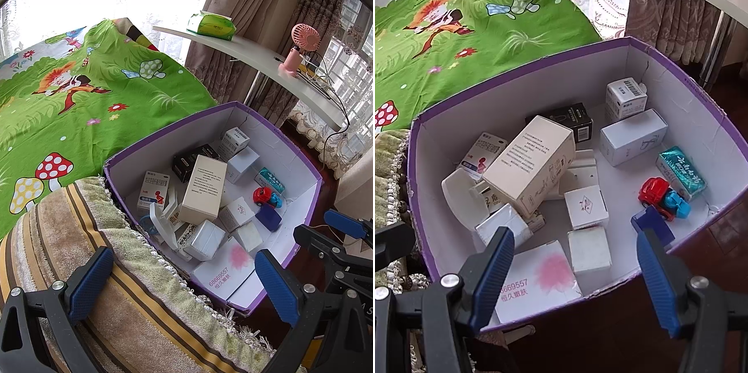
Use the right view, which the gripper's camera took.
Determine the distance from the teal packet near (680, 172) to the tall cream carton near (531, 164).
a: 0.111 m b: 0.179 m
b: 0.179 m
Which of the surface at (565, 190) or the purple-rimmed cardboard box near (698, 118) is the shorter distance from the camera?
a: the purple-rimmed cardboard box near (698, 118) b: the surface at (565, 190)
a: the purple-rimmed cardboard box near (698, 118)
I want to know how far the purple-rimmed cardboard box near (698, 118) is from the surface at (565, 190).
a: 0.182 m b: 0.399 m c: 0.083 m
a: 0.182 m
Distance of the teal packet near (680, 172) from the lens?
a: 0.286 m b: 0.175 m
a: 0.286 m
